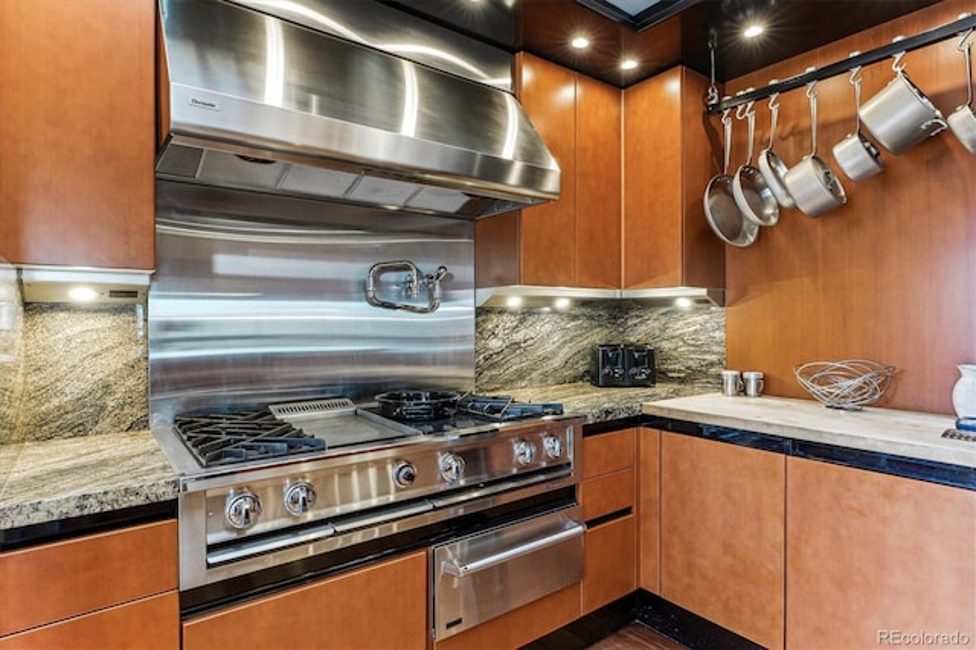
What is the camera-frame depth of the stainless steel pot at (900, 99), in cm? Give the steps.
Edge pixels: (897, 56), (944, 129)
Real span parallel to the image plane ≈ 29.1 cm
Span in the image = √((944 − 897)² + (129 − 56)²) = 87 px
Focal length ≈ 540 px
Depth = focal length × real span / span in the image = 540 × 29.1 / 87 = 180.6 cm
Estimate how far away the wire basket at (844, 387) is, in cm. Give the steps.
Edge pixels: (794, 372), (895, 372)
Real span parallel to the image plane ≈ 37.4 cm
Span in the image = 895 − 794 = 101 px
Depth = focal length × real span / span in the image = 540 × 37.4 / 101 = 200.0 cm
